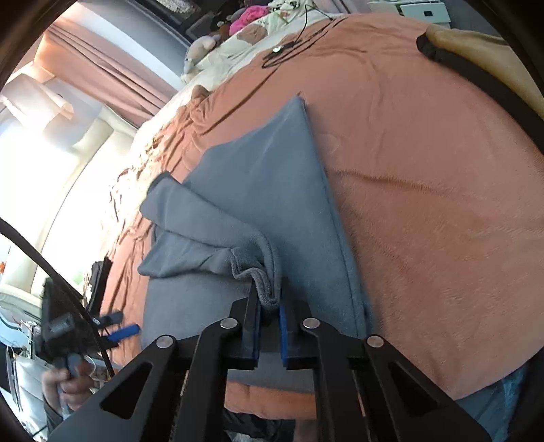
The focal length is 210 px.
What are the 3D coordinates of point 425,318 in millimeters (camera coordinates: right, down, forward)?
(95, 56, 98)

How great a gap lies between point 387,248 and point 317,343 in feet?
0.32

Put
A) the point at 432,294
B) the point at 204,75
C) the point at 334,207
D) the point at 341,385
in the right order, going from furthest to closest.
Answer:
the point at 204,75, the point at 334,207, the point at 432,294, the point at 341,385

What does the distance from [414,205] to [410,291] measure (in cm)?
6.4

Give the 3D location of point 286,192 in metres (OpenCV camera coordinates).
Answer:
(0.014, -0.032, 0.193)

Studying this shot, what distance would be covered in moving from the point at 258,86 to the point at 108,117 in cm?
156.4

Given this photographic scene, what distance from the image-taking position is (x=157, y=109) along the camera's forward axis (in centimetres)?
132.3

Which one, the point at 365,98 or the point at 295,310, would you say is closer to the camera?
the point at 295,310

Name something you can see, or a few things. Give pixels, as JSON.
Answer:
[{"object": "black cable", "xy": [296, 47]}]

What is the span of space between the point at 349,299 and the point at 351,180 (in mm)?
104

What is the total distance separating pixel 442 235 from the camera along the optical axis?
0.11 m

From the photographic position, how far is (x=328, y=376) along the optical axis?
53 millimetres

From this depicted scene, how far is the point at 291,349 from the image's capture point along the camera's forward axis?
2.77 inches

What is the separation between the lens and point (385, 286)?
0.12 metres

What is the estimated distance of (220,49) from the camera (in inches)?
40.63

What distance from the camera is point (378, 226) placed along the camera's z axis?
146 mm

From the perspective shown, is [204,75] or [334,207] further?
[204,75]

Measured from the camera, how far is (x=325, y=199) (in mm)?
169
